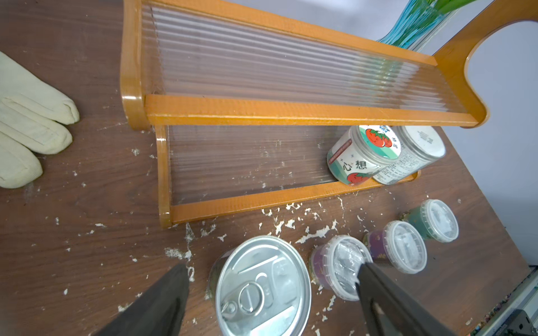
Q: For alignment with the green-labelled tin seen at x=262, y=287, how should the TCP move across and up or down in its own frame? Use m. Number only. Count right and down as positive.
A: [-0.007, 0.054]
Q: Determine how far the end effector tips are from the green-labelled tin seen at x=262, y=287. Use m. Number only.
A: 0.061
